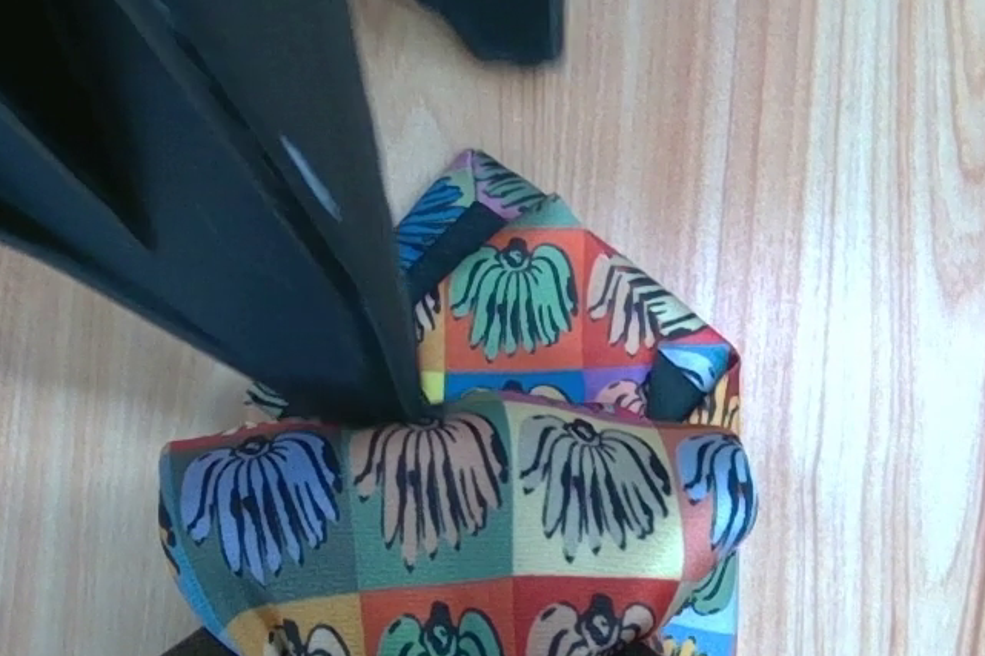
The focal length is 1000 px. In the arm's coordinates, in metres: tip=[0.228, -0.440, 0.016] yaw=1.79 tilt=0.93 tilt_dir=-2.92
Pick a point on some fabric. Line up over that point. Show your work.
Fabric: at (421, 563)
Spot straight below the gripper: (420, 579)
Offset right in the image ≈ 0.000 m
Offset up in the image ≈ 0.005 m
Image right, in the arm's axes = (cos(yaw), sin(yaw)) = (cos(1.79), sin(1.79)) = (-0.217, 0.976)
Image up, in the arm's axes = (-sin(yaw), cos(yaw)) = (-0.976, -0.217)
Move = offset right * image right + offset up * image up = 0.000 * (-0.217, 0.976) + 0.005 * (-0.976, -0.217) = (-0.005, -0.001) m
Target = tip + move = (0.228, -0.440) + (-0.005, -0.001) = (0.223, -0.441) m
Distance to move = sqrt((-0.005)^2 + (-0.001)^2) = 0.005 m
Lined up to begin with (within 0.02 m)? 0.005 < 0.02, so yes
